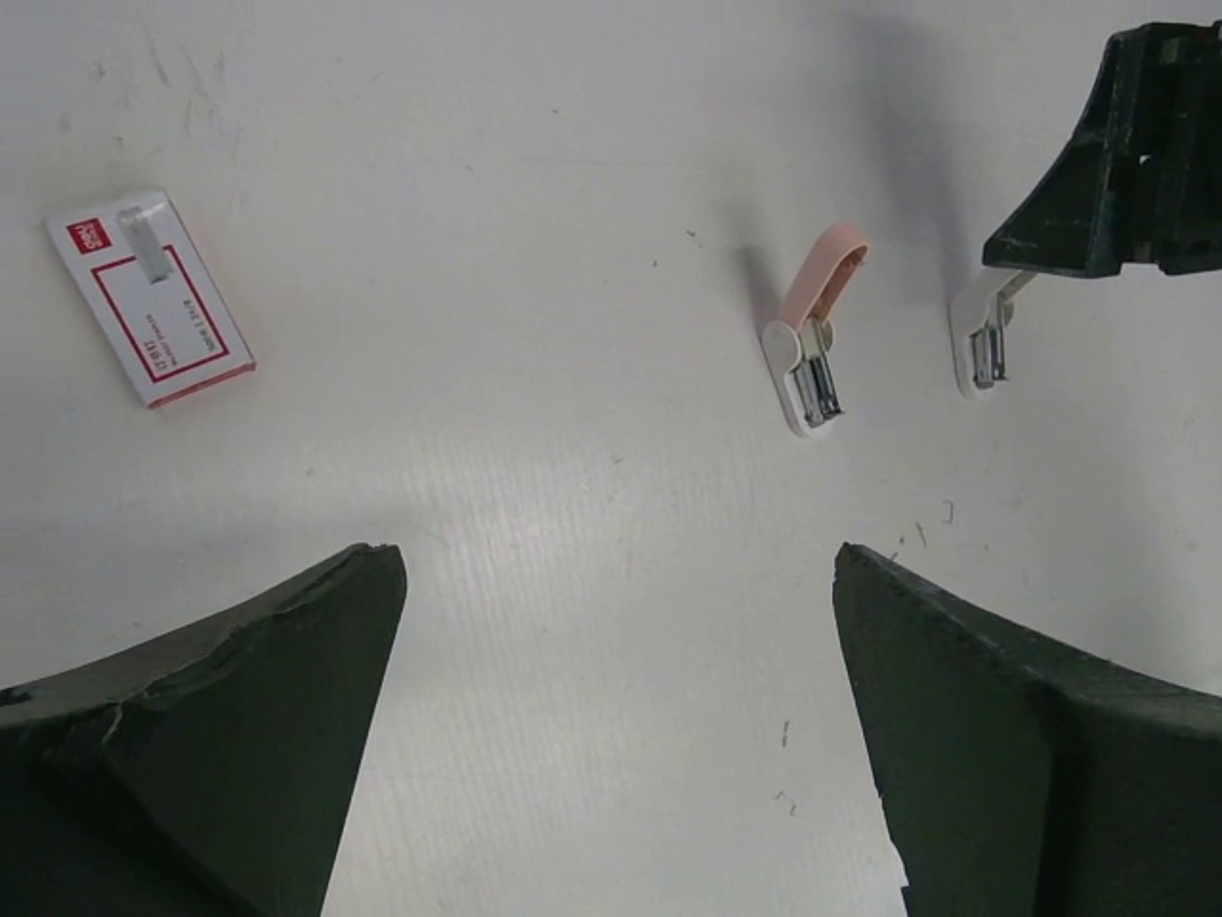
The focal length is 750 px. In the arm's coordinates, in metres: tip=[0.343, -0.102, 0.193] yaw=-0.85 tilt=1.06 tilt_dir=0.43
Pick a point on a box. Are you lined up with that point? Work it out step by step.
Box: pixel (128, 253)
Where the gripper would land if lowered straight down: (420, 553)
Error right in the picture ≈ -0.107 m
Error up in the picture ≈ 0.102 m
Picture right, in the arm's axes = (cos(yaw), sin(yaw)) = (cos(-0.85), sin(-0.85)) = (0.660, -0.751)
Picture up, in the arm's axes = (-sin(yaw), cos(yaw)) = (0.751, 0.660)
Move = error right × picture right + error up × picture up = -0.107 × (0.660, -0.751) + 0.102 × (0.751, 0.660) = (0.006, 0.148) m
New position = tip + move = (0.343, -0.102) + (0.006, 0.148) = (0.349, 0.046) m
Length of the move = √(0.006² + 0.148²) = 0.148 m
Lined up (within 0.02 m)? 0.148 ≥ 0.02, so no
